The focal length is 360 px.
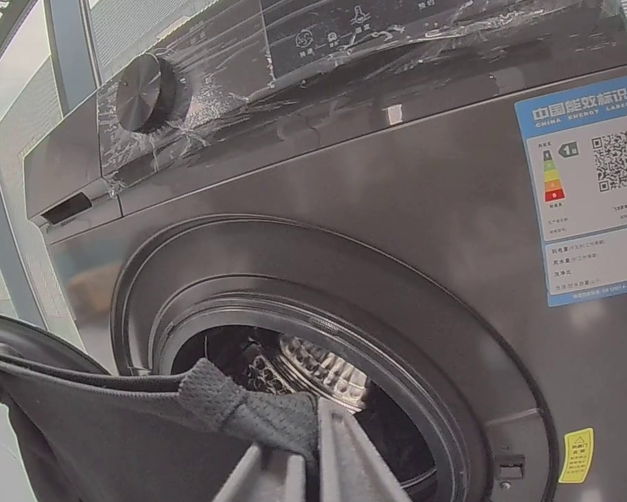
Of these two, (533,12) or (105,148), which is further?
(105,148)

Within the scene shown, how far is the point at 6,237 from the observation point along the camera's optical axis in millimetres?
1822

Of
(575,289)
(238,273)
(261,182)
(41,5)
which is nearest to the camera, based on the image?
(575,289)

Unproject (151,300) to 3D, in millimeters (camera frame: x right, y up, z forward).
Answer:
(-155, -50, 327)

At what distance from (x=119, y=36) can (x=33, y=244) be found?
1.310 meters

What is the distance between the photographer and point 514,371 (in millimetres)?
198

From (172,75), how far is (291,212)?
13.2 cm

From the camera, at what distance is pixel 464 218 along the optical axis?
0.180 meters

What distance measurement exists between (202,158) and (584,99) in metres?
0.229

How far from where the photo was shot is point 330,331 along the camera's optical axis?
0.244m

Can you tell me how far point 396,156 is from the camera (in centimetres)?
18.3

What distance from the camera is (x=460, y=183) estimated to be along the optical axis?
0.175 metres

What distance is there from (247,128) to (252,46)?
5.1 cm

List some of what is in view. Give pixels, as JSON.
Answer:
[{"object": "drum", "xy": [304, 375]}]

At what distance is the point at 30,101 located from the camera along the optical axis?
4.607 ft

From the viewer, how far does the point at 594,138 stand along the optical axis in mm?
140

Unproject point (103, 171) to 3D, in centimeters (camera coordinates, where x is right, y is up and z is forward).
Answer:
(-18.3, 6.7, 27.7)

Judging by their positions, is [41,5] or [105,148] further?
[41,5]
